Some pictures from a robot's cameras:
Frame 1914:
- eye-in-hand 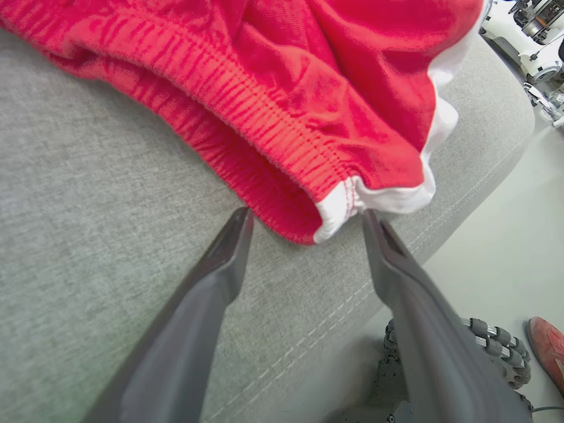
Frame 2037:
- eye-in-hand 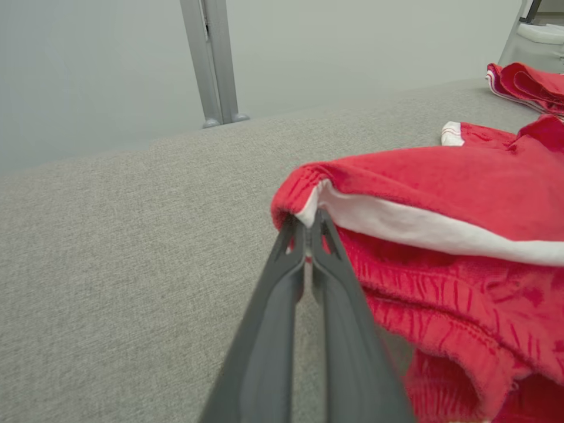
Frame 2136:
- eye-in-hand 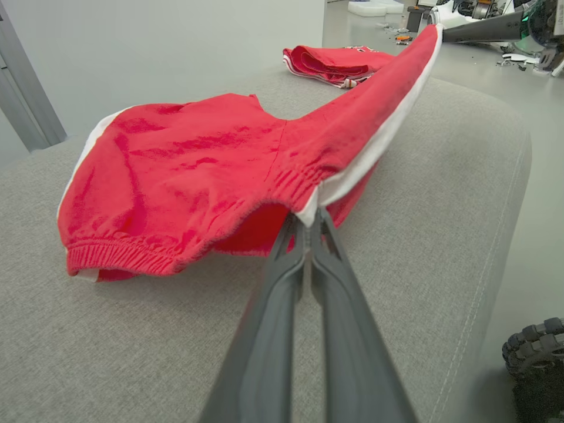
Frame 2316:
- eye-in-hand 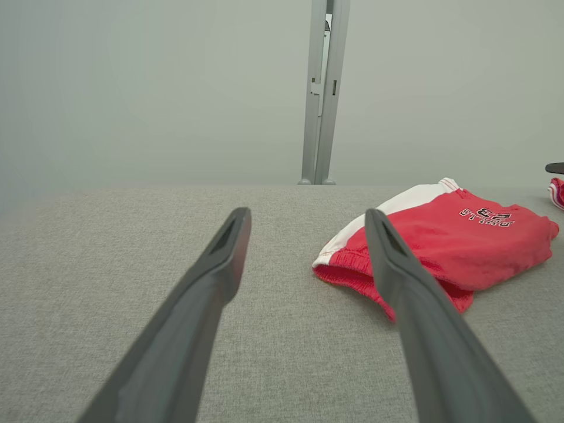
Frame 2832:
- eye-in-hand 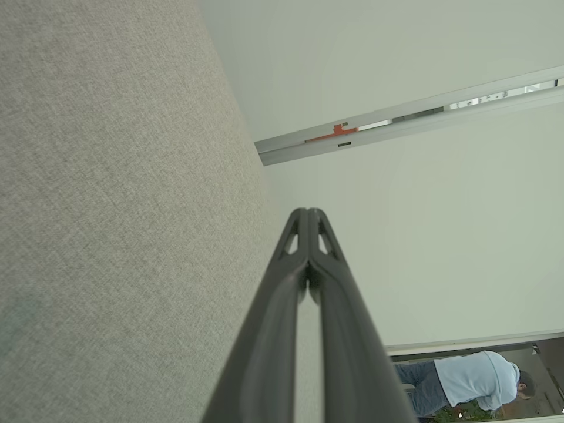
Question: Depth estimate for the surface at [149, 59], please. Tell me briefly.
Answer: Depth: 24.3 centimeters.

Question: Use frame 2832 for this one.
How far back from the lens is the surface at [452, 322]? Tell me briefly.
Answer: Looks like 107.1 centimeters.

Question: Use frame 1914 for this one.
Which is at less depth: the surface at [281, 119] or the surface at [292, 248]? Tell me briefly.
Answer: The surface at [281, 119] is nearer the lens.

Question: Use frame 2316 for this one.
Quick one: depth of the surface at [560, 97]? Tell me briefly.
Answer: That's 71.9 centimeters.

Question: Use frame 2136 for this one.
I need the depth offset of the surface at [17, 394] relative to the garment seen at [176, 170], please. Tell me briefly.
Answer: I'd say -11.8 centimeters.

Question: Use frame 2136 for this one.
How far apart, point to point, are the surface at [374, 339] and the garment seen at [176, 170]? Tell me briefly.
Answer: My estimate is 25.8 centimeters.

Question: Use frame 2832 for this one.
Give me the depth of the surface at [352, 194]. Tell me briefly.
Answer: The surface at [352, 194] sits about 82.9 centimeters away.

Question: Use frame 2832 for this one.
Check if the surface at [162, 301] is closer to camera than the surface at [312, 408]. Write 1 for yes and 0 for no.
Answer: 1

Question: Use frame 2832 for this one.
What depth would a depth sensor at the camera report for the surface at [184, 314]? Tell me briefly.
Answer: Around 23.0 centimeters.

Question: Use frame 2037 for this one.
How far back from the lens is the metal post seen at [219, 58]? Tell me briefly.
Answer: That's 58.0 centimeters.

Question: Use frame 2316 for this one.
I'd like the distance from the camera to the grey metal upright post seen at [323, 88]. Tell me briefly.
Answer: Close to 69.1 centimeters.

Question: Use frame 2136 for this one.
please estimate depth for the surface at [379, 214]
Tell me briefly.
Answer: The surface at [379, 214] sits about 26.5 centimeters away.

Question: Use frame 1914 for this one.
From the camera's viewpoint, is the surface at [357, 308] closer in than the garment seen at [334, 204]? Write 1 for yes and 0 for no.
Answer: 0

